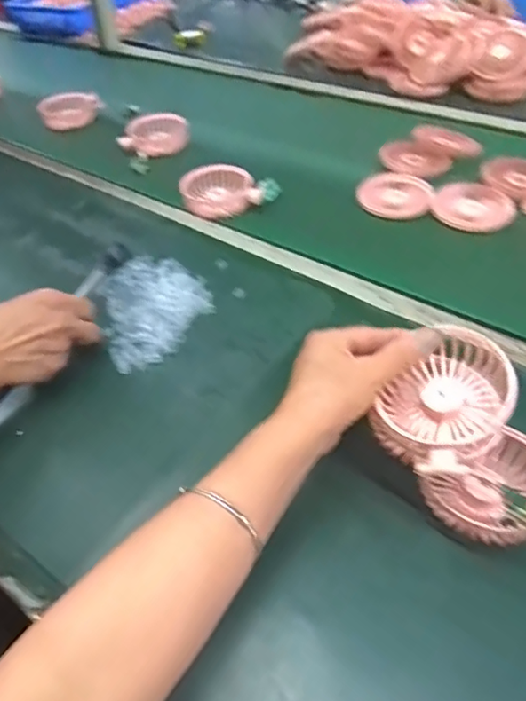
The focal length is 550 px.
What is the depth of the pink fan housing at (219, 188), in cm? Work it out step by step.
Edge pixels: (179, 192), (258, 192)
Physical size: about 10.5 cm
Size in the image = 258 - 179 = 79 px
Distance from the camera = focal length * physical size / size in the image = 550 * 10.5 / 79 = 73.1 cm
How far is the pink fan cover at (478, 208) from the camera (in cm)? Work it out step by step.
Edge pixels: (433, 196), (514, 220)
Physical size: about 10.2 cm
Size in the image = sqrt((514 - 433)^2 + (220 - 196)^2) = 84 px
Distance from the camera = focal length * physical size / size in the image = 550 * 10.2 / 84 = 66.8 cm
